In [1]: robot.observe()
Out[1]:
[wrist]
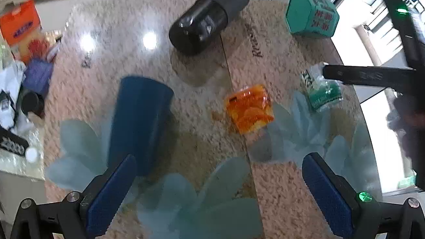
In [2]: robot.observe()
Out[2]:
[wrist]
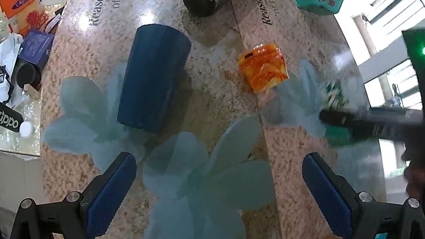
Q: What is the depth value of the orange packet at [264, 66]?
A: 10.2 inches
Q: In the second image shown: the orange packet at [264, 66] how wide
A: 2.5 inches
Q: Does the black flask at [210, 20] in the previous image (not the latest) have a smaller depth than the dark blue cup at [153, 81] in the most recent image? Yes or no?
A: no
